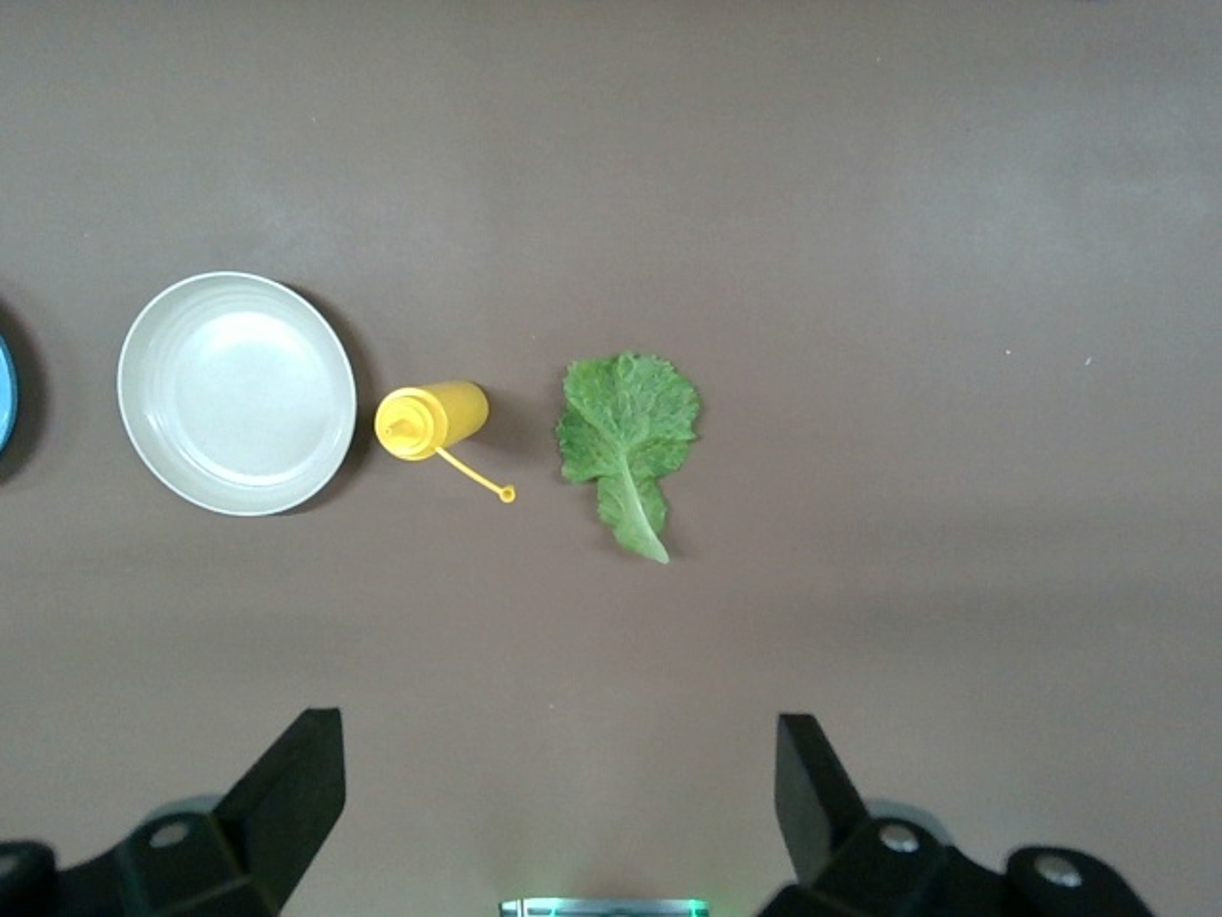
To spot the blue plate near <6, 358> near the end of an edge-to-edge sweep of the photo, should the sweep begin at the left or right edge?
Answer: right
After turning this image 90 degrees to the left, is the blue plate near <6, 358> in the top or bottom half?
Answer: bottom
